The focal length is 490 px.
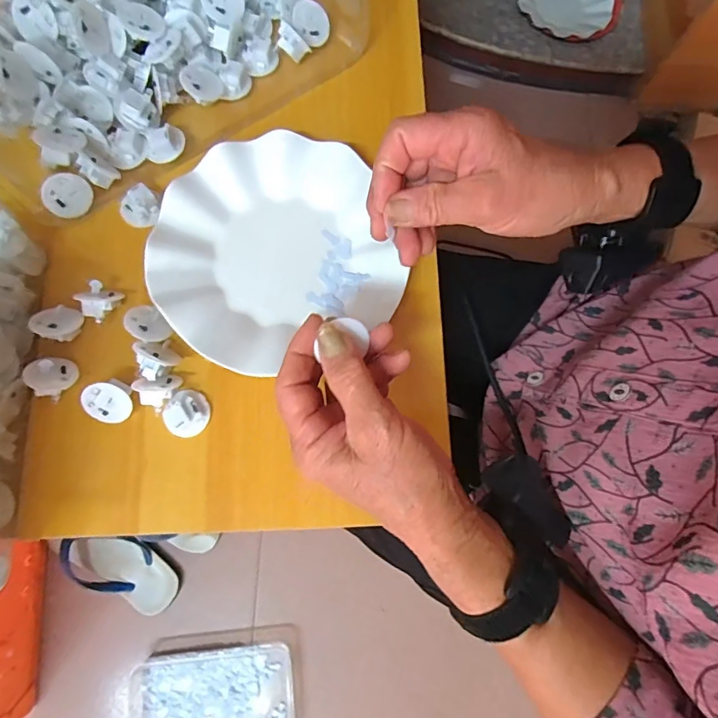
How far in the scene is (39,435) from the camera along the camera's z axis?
343 millimetres

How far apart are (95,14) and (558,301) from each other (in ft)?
1.36

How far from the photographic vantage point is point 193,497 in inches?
13.31

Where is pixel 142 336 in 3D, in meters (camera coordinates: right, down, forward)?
(-0.149, -0.015, 0.339)

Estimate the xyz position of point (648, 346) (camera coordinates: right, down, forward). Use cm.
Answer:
(17.8, -0.8, 30.1)

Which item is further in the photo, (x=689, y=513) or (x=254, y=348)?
(x=254, y=348)

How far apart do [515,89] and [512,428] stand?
36.13 inches

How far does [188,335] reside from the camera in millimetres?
344

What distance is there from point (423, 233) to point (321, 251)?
0.10m

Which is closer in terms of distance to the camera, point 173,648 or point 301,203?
point 301,203

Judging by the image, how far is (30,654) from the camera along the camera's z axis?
0.73 meters

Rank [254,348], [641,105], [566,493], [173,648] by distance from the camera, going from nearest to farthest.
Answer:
[566,493]
[254,348]
[173,648]
[641,105]

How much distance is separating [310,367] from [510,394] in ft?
0.63

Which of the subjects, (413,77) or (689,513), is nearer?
(689,513)

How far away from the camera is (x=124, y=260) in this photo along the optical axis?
377 millimetres

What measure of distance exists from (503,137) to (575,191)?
0.170 ft

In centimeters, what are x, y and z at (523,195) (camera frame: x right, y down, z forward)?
(9.0, -8.9, 26.8)

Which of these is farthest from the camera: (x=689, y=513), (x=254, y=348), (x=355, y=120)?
(x=355, y=120)

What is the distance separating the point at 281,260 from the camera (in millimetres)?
379

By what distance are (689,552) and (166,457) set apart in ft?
1.02

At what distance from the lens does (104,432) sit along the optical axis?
0.35 metres

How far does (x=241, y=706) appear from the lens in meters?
0.75

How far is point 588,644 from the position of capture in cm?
27.4
